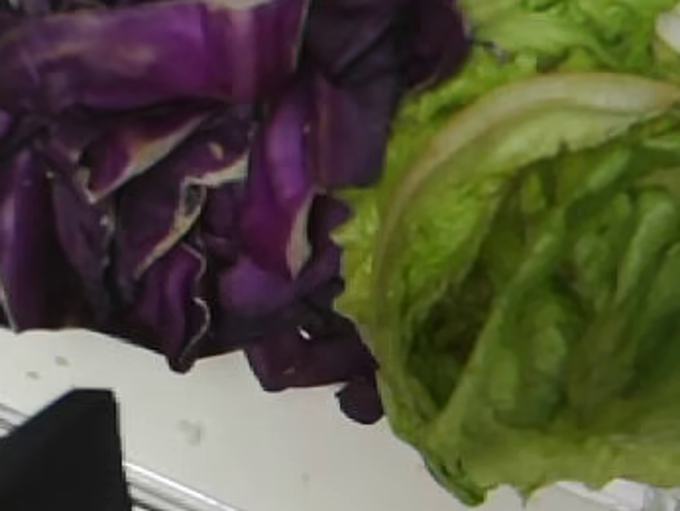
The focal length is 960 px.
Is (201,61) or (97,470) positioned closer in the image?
(97,470)

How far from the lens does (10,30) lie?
0.170m

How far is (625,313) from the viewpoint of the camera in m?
0.163

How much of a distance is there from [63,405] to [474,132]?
0.263ft

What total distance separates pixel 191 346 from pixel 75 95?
55 millimetres

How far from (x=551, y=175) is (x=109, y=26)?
0.263 ft

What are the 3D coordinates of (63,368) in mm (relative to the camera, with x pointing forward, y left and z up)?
(230, 62, -25)

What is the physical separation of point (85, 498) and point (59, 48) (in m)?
0.085

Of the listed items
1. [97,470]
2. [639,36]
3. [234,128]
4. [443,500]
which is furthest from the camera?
[443,500]

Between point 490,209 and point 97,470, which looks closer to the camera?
point 97,470

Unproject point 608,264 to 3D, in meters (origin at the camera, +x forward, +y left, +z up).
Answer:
(0.167, -0.048, -0.002)

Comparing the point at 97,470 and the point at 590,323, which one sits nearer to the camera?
the point at 97,470

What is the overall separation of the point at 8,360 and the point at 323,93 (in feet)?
0.353

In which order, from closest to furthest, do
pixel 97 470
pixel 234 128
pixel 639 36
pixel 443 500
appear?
pixel 97 470, pixel 639 36, pixel 234 128, pixel 443 500

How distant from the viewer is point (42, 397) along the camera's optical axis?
234 millimetres

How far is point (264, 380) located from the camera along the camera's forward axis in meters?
0.202

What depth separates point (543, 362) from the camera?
17.1 cm

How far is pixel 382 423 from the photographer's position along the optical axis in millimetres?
211

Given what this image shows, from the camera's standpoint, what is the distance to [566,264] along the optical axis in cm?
17.0

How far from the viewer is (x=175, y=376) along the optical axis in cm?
22.3

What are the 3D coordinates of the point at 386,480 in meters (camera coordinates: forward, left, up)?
(0.215, -0.010, -0.049)

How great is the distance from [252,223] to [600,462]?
8.0 cm

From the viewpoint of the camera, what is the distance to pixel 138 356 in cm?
22.4
